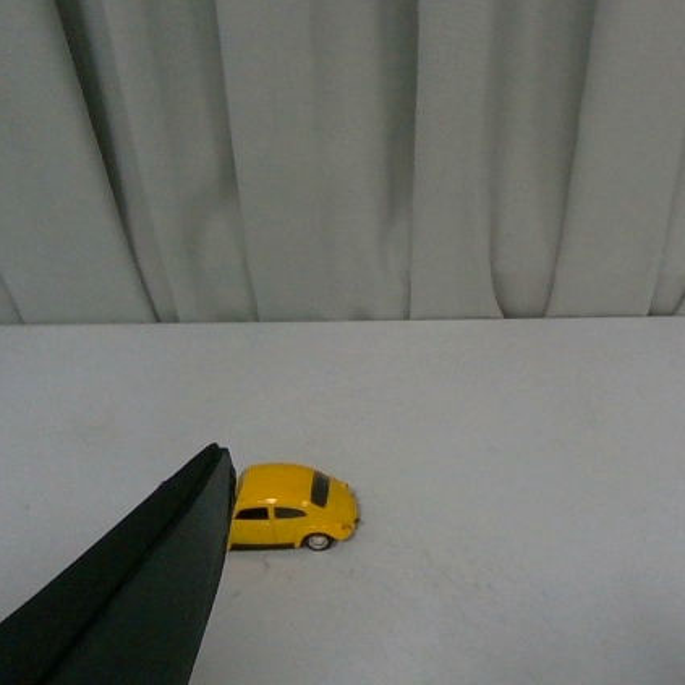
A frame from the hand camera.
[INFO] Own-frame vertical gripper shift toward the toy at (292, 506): Down.
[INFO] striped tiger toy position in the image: Not visible.
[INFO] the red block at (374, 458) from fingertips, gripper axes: Red block not found.
